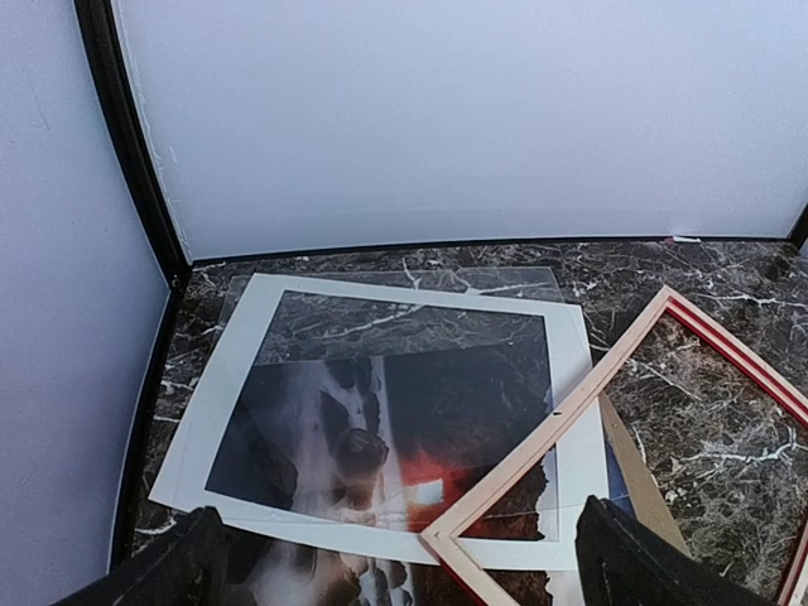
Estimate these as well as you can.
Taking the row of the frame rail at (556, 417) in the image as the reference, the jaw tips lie below it.
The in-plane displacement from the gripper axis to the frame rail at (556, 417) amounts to 0.142 m right and 0.152 m down.
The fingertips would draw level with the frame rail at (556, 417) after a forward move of 0.228 m.
